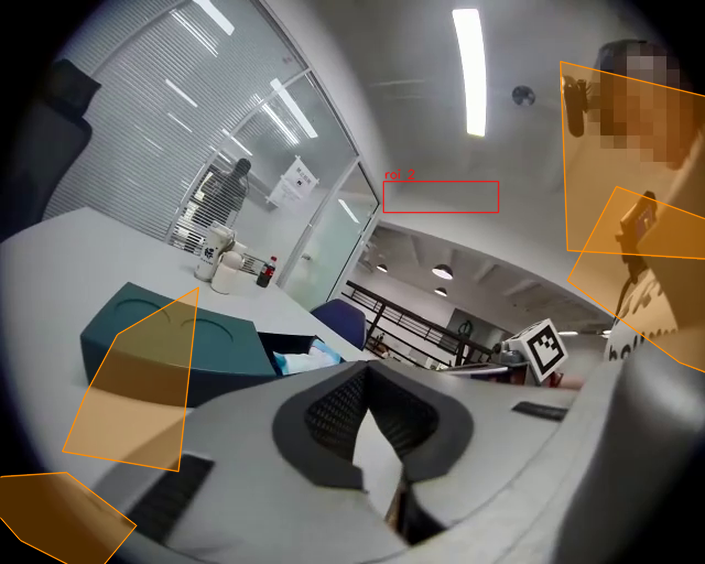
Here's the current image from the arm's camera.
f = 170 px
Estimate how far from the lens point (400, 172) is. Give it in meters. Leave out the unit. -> 2.68
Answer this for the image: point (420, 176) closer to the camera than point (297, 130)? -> No.
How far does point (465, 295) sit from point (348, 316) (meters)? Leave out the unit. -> 4.10
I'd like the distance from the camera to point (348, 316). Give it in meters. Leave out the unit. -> 1.17
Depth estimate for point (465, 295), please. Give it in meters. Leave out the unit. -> 4.02
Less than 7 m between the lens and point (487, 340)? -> Yes.
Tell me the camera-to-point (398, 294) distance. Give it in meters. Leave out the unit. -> 4.71
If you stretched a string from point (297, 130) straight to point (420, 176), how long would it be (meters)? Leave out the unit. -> 2.46
